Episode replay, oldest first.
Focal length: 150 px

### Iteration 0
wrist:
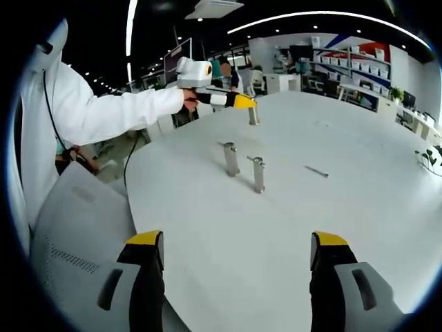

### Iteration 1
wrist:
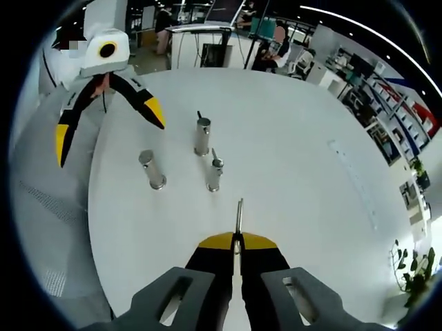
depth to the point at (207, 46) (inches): 60.7
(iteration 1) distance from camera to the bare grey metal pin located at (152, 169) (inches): 6.1
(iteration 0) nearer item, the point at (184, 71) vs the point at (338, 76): point at (184, 71)
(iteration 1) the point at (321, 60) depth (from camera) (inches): 122.1
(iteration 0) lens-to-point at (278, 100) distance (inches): 28.0
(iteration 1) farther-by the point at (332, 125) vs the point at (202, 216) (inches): 9.7
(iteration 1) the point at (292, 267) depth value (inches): 6.5
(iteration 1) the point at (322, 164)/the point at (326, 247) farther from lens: point at (322, 164)
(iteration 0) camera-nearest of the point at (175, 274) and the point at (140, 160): point at (175, 274)
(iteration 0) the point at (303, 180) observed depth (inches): 9.5
